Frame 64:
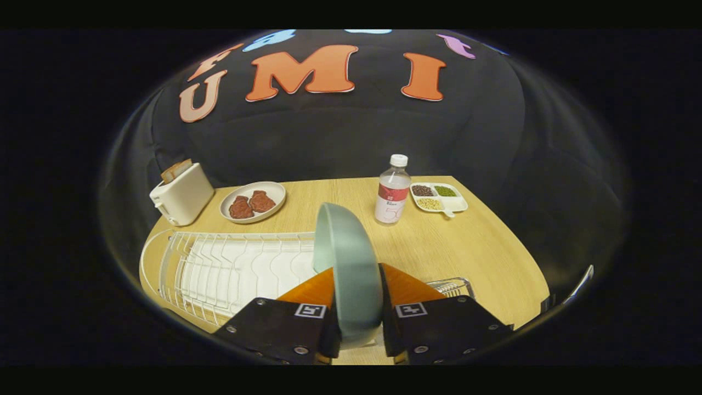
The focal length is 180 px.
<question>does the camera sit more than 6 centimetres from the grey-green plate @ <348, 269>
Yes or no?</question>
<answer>yes</answer>
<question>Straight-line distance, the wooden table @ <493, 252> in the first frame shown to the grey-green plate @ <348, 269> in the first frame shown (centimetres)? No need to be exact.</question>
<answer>40 centimetres</answer>
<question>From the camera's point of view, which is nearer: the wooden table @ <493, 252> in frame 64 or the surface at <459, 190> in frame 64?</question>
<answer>the wooden table @ <493, 252> in frame 64</answer>
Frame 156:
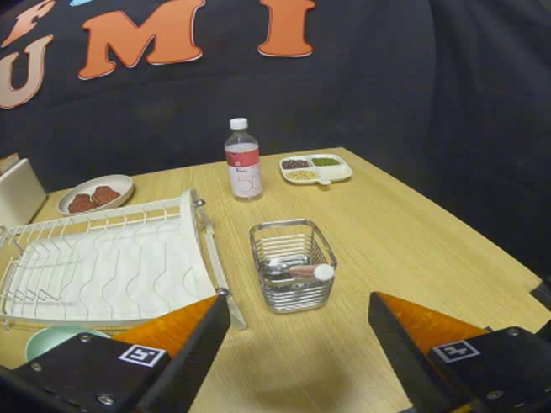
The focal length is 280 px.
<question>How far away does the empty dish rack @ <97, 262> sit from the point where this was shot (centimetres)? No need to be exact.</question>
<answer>37 centimetres</answer>
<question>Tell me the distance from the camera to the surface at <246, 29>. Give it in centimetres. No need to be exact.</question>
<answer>58 centimetres</answer>
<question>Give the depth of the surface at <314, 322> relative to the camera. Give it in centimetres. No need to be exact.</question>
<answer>29 centimetres</answer>
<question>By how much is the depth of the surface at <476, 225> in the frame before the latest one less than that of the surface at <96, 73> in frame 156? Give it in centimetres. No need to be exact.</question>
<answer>14 centimetres</answer>
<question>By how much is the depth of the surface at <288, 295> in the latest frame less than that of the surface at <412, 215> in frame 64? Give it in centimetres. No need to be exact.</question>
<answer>16 centimetres</answer>
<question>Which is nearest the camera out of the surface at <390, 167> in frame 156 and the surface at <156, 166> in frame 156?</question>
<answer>the surface at <156, 166> in frame 156</answer>
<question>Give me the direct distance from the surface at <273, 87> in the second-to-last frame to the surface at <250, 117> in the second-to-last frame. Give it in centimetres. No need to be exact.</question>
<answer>14 centimetres</answer>
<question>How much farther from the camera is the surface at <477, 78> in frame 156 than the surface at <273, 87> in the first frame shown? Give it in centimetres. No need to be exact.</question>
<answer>19 centimetres</answer>
